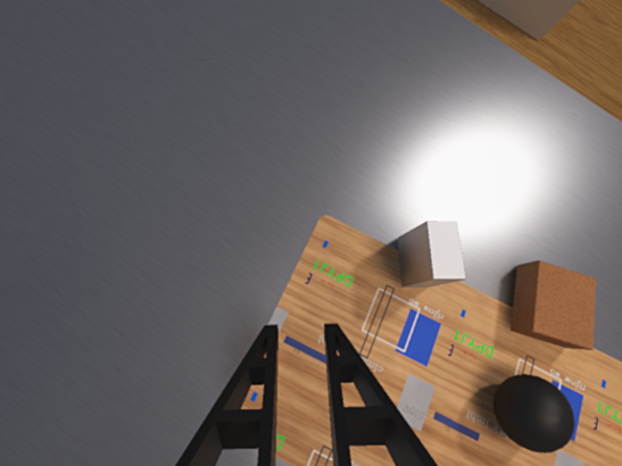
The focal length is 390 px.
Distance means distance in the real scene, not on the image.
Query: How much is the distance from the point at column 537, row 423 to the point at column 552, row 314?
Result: About 0.11m.
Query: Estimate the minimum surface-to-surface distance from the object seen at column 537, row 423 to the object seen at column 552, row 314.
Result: About 0.04m.
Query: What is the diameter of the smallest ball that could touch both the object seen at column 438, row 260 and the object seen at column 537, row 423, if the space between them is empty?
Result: About 0.11m.
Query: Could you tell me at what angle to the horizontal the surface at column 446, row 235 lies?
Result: About 0°.
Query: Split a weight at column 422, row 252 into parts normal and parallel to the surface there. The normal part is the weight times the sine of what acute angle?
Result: About 0°.
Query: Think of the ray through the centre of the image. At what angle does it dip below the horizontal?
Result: About 74°.
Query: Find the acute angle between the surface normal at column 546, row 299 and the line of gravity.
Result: About 0°.
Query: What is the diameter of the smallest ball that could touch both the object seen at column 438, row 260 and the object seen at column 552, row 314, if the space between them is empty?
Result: About 0.10m.
